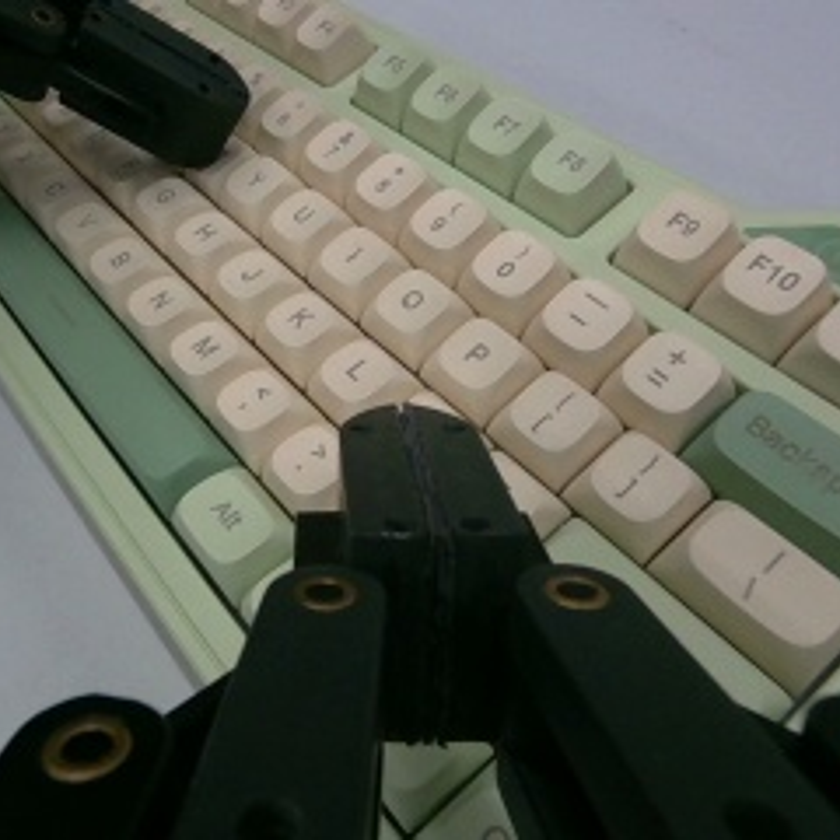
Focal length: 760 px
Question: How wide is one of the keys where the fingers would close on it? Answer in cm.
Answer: 1.8 centimetres

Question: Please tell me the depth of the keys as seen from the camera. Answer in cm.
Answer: 16.2 centimetres

